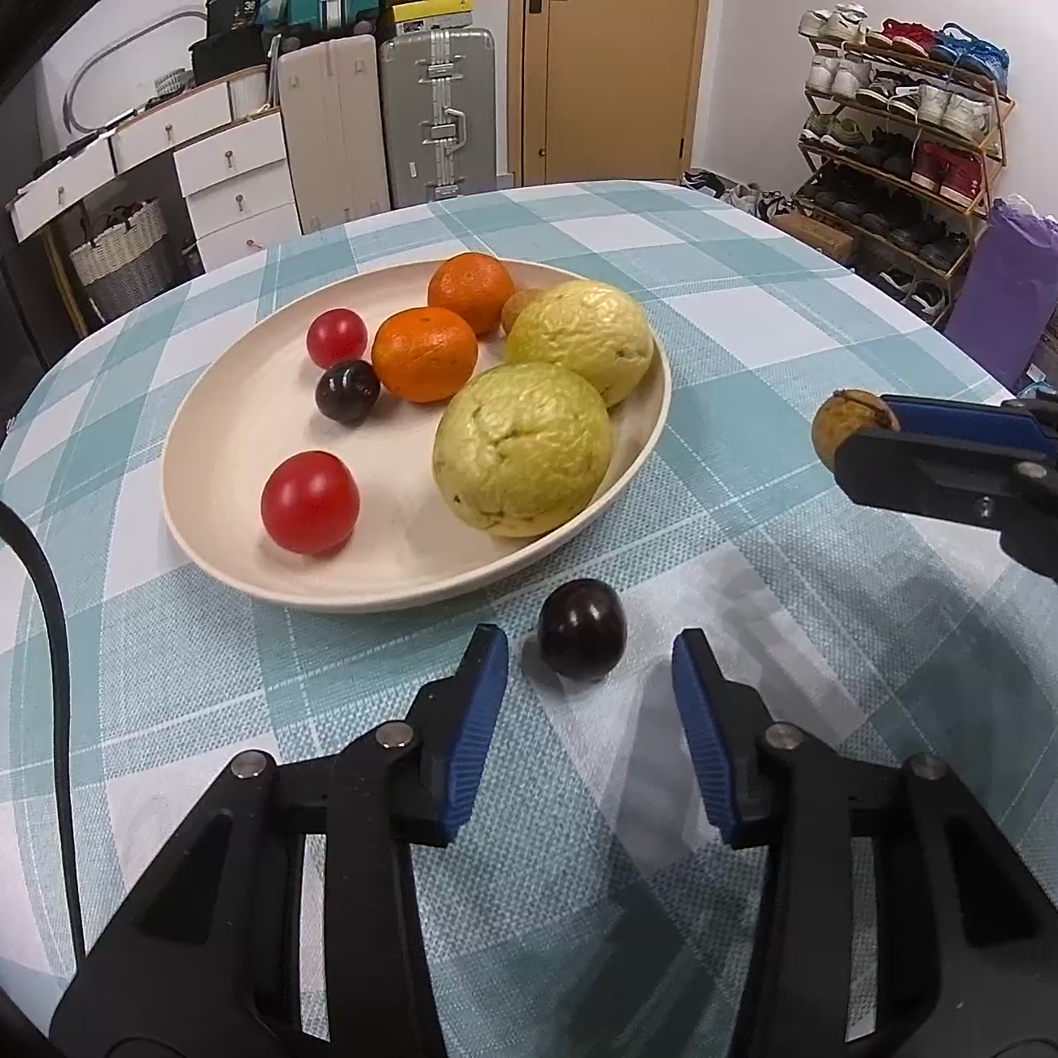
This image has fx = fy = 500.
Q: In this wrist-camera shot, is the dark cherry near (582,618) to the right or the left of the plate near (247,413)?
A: right
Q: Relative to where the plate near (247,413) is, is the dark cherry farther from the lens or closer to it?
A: closer
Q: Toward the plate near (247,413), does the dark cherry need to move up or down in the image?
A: up
